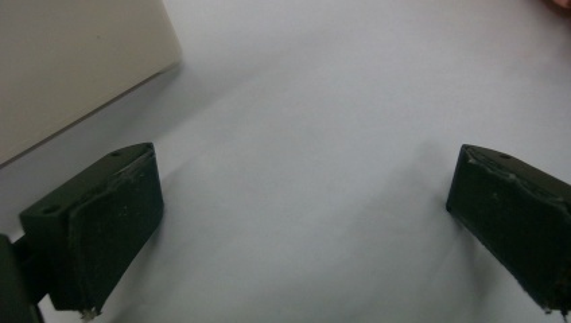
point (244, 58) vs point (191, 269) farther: point (244, 58)
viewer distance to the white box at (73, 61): 4 inches
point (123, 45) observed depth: 4 inches
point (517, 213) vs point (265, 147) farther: point (265, 147)
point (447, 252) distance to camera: 3 inches
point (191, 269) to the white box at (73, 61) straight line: 3 inches
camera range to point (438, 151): 4 inches
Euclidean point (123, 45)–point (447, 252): 5 inches
